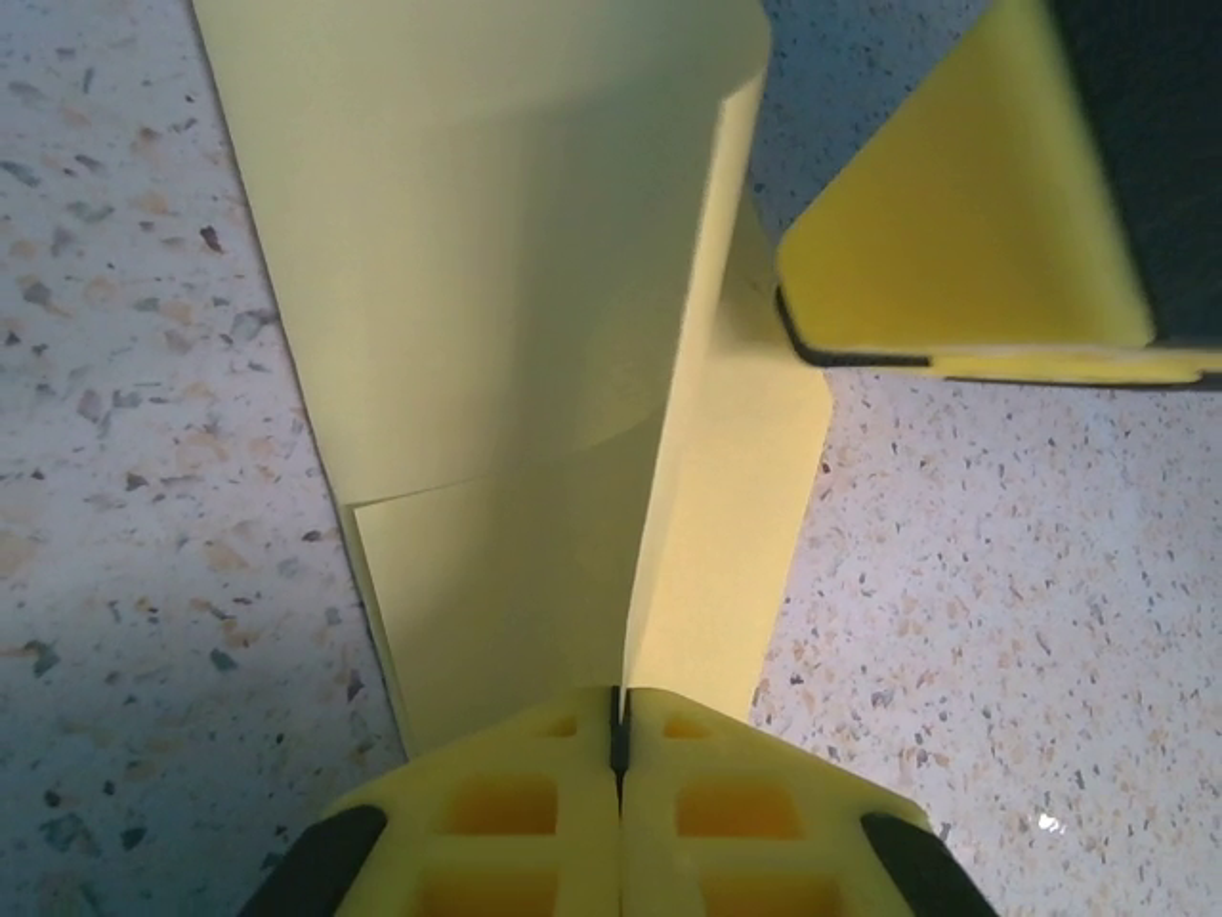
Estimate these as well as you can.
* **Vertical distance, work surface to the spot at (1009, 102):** 0.07 m
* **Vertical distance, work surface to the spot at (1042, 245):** 0.07 m
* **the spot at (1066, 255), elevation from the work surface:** 0.07 m
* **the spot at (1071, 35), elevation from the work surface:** 0.07 m
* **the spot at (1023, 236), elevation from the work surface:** 0.07 m
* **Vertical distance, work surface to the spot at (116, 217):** 0.00 m
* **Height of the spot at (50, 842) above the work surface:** 0.00 m
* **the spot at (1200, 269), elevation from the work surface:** 0.08 m
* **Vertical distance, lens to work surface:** 0.10 m
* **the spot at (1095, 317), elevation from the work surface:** 0.07 m
